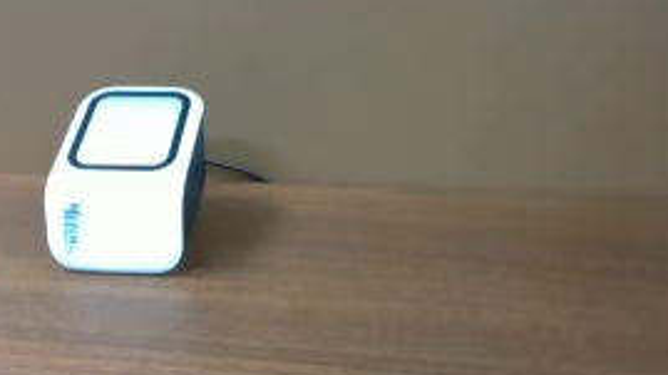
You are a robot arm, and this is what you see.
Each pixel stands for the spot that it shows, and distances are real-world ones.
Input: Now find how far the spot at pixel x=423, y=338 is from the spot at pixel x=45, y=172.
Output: 37.2 centimetres
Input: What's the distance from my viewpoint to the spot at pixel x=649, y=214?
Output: 59.5 centimetres
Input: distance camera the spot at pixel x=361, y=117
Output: 61.9 centimetres
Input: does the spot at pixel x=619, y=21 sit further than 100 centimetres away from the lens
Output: no
